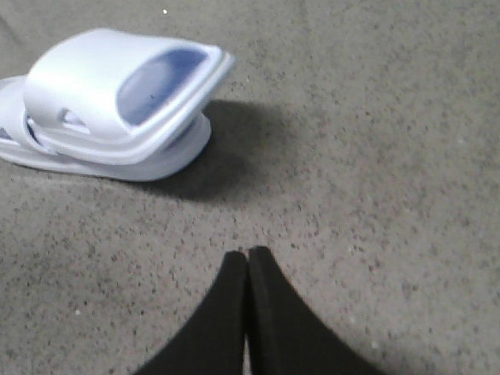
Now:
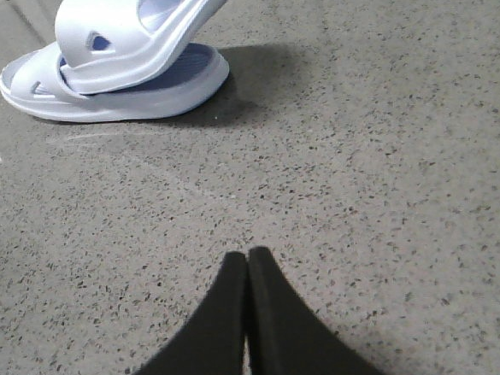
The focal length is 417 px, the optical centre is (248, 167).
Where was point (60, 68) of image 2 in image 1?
[27, 121]
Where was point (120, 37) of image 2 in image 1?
[96, 123]
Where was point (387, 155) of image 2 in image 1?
[371, 273]
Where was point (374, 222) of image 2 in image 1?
hidden
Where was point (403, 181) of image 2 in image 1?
[387, 311]
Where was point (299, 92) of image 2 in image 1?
[283, 173]
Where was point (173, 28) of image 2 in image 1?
[154, 127]
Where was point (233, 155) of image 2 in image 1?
[211, 244]
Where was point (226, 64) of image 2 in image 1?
[208, 125]
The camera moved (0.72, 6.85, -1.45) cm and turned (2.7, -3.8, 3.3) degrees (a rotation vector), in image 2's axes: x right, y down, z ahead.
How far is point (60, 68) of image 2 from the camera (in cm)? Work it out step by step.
Match in image 1: (27, 121)
Lens distortion: small
With the camera's turn undone = (27, 121) rotated by (-2.7, 3.8, -3.3) degrees = (60, 153)
Shift in y = 153 - 68 = 85 px
Pixels from centre = 153 - 167 = -14 px
Depth = (focal length × move down - pixels from centre × move ahead) / shift = (417 × 6.85 - (-14) × (-1.45)) / 85 = (2856.45 - 20.3) / 85 = 2836.15 / 85 = 33.4 cm
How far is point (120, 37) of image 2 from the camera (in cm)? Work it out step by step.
Match in image 1: (96, 123)
Lens distortion: small
With the camera's turn undone = (96, 123) rotated by (-2.7, 3.8, -3.3) degrees = (125, 151)
Shift in y = 151 - 37 = 114 px
Pixels from centre = 151 - 167 = -16 px
Depth = (focal length × move down - pixels from centre × move ahead) / shift = (417 × 6.85 - (-16) × (-1.45)) / 114 = (2856.45 - 23.2) / 114 = 2833.25 / 114 = 24.9 cm
